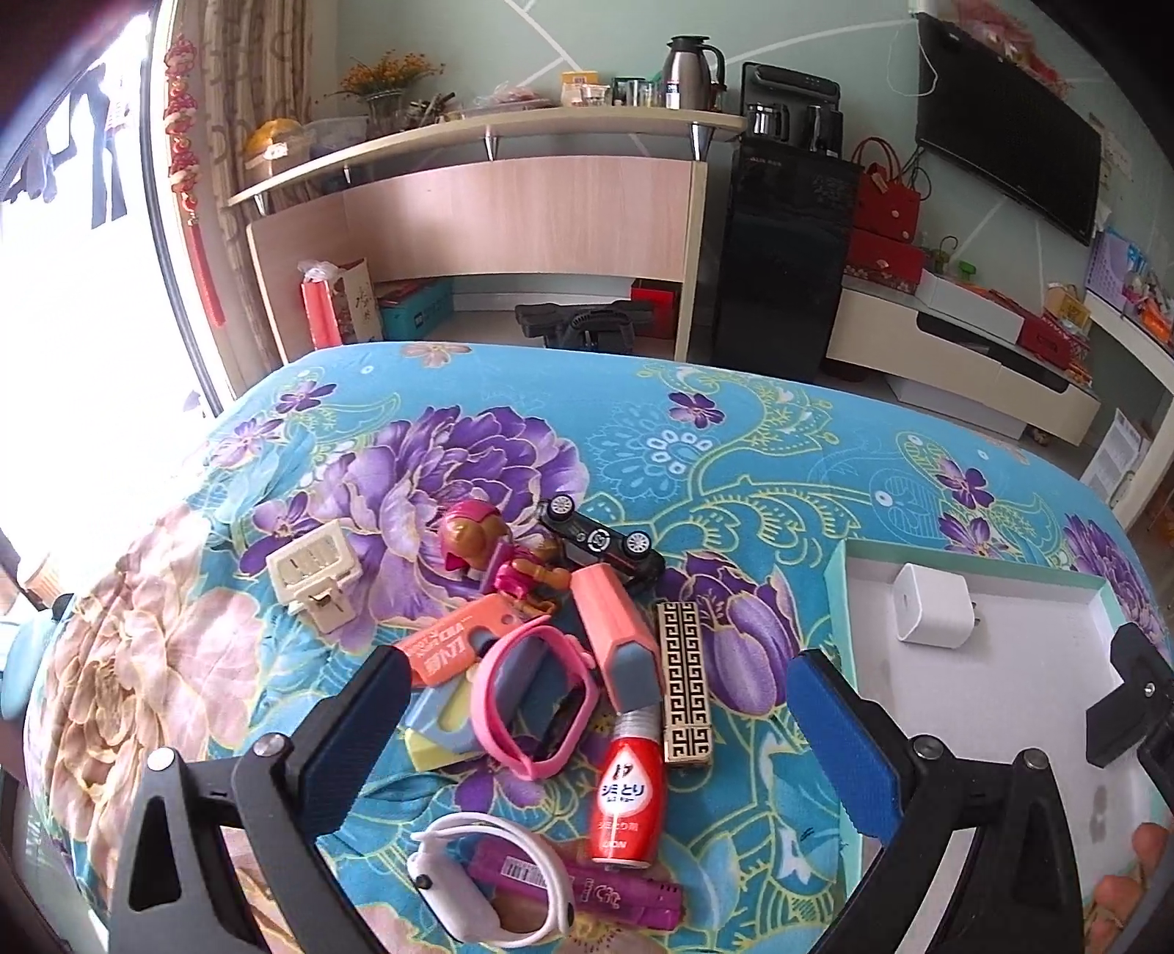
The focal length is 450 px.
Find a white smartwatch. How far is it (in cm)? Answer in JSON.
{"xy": [438, 875], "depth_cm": 11.0}
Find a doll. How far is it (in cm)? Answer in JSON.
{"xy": [475, 531], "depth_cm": 21.0}
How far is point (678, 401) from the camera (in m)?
0.340
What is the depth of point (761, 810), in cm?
15.0
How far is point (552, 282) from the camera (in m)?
1.442
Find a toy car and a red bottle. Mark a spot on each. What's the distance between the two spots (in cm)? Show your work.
Toy car: pixel (629, 555), depth ≈ 21.2 cm
Red bottle: pixel (633, 787), depth ≈ 14.5 cm
Gap across the image ≈ 8.2 cm
Depth gap = 21.2 - 14.5 = 6.7 cm
Straight-line distance = sqrt(gap across the image^2 + depth gap^2) = sqrt(8.2^2 + 6.7^2) = 10.6 cm
